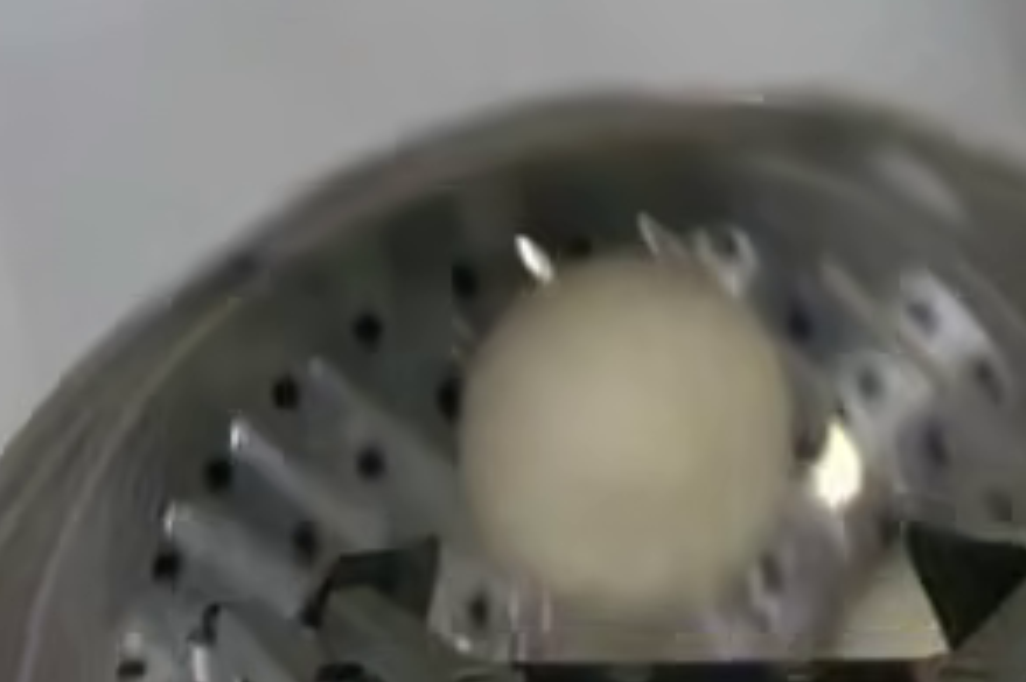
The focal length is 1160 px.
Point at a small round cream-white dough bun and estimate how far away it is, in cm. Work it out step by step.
Position in the image: (625, 435)
Edge pixels: (618, 260), (632, 617)
Apparent size = sqrt((632 - 618)^2 + (617 - 260)^2) = 357 px
Real size ≈ 7.5 cm
Distance from the camera = focal length * real size / apparent size = 1160 * 7.5 / 357 = 24.4 cm
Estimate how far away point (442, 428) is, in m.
0.265
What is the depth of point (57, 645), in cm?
24.9
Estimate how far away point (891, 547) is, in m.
0.290
